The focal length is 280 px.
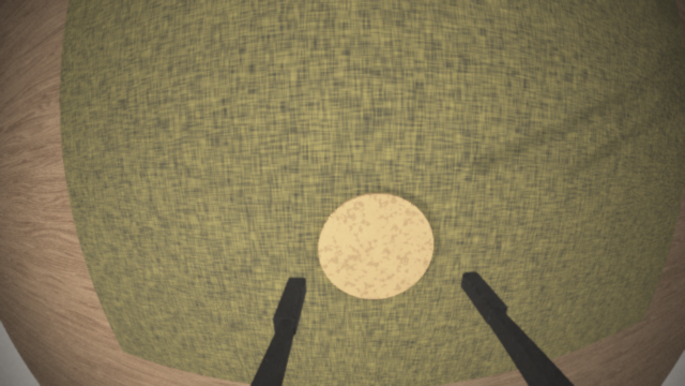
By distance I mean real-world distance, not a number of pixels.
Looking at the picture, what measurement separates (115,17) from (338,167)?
264mm

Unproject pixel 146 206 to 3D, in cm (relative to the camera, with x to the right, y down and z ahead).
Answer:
(-17.9, 1.2, 21.7)

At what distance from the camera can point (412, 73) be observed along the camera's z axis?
0.187m

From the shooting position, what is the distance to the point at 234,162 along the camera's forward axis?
206 millimetres

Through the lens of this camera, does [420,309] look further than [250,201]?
Yes

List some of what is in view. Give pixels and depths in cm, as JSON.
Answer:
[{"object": "coaster", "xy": [376, 246], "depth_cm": 21.4}]

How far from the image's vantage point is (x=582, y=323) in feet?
0.794

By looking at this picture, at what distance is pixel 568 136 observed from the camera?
19.2 centimetres

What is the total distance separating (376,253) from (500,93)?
15.8 cm

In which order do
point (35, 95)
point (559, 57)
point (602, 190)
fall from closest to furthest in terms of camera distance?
point (559, 57) → point (602, 190) → point (35, 95)

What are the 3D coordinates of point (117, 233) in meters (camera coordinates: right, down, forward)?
(-0.230, 0.041, 0.225)

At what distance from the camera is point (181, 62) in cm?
18.7

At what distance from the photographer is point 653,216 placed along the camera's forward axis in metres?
0.206

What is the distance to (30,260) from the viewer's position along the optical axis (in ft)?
3.467

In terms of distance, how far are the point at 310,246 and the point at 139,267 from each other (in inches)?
7.34

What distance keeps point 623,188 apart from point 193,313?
47.3cm

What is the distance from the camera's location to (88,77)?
0.187 m

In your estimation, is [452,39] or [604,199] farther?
[604,199]
